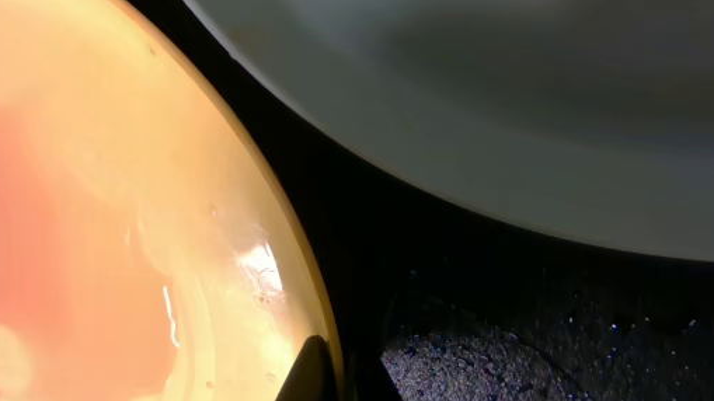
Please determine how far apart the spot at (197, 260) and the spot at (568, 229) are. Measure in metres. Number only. 0.077
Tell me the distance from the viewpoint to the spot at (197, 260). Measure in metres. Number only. 0.100
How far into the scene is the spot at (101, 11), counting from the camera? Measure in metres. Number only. 0.091
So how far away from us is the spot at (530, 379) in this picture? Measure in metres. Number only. 0.103
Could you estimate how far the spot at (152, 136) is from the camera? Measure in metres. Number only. 0.096
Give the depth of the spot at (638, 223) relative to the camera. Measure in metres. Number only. 0.086
